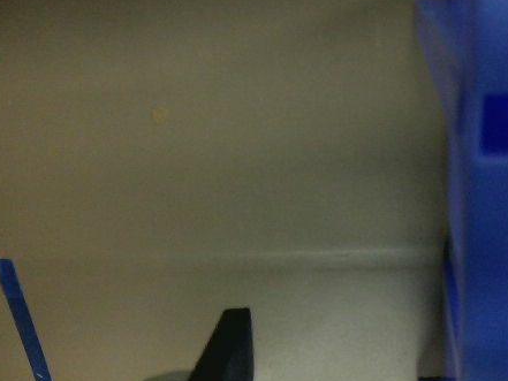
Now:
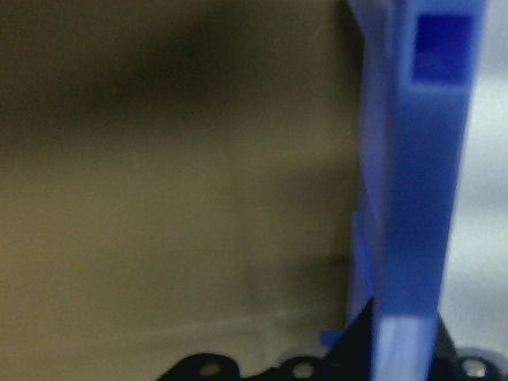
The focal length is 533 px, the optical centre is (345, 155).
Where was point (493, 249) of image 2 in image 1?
out of view
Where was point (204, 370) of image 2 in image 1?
on the gripper
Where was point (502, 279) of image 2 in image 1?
out of view
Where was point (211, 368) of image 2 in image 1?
on the gripper
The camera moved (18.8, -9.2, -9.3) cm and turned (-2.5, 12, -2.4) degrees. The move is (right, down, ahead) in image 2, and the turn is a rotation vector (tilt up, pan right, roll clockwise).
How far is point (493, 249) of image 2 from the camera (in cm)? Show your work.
Same point in image 1: out of view, so can't triangulate
Depth ≈ 21.5 cm
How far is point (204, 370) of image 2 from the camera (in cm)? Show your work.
Same point in image 1: it moves with the camera, so can't triangulate
Depth ≈ 11.5 cm
